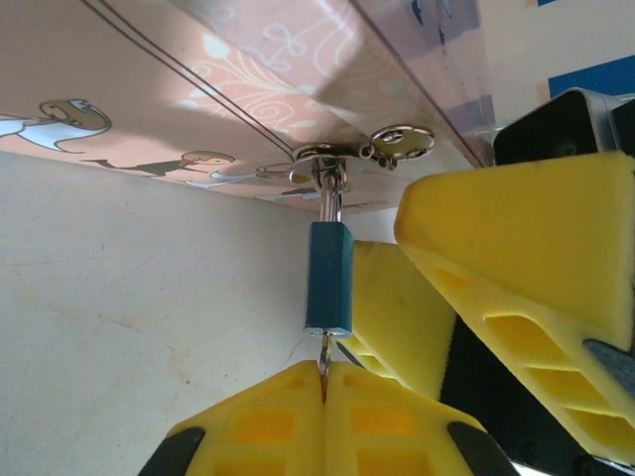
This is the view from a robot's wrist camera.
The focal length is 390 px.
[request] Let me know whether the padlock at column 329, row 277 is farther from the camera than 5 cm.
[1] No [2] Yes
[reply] [2] Yes
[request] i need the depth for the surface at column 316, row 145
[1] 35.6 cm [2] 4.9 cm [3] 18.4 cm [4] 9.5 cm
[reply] [4] 9.5 cm
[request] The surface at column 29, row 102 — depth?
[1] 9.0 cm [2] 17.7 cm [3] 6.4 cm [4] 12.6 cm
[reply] [3] 6.4 cm
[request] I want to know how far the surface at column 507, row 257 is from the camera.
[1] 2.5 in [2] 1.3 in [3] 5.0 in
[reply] [1] 2.5 in
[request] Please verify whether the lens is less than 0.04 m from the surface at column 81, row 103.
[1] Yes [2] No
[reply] [2] No
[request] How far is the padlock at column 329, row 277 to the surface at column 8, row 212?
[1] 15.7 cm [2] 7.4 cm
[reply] [2] 7.4 cm
